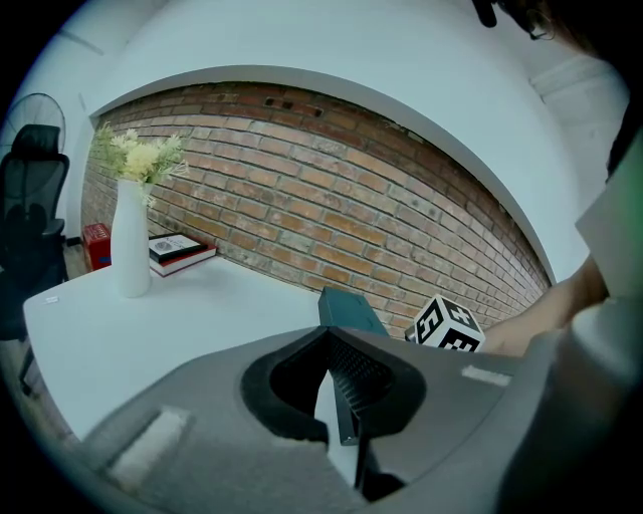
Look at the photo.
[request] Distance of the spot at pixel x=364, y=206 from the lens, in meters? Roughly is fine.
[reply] Roughly 0.50 m
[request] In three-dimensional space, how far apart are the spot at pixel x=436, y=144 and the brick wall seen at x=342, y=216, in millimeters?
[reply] Roughly 445 mm
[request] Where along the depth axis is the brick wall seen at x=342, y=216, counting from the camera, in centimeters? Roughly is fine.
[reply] Roughly 51 cm
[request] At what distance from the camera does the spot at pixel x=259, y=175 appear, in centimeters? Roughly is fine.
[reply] Roughly 47 cm
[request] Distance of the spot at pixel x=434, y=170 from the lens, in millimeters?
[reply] Roughly 467 mm
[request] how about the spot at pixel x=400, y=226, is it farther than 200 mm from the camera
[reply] Yep
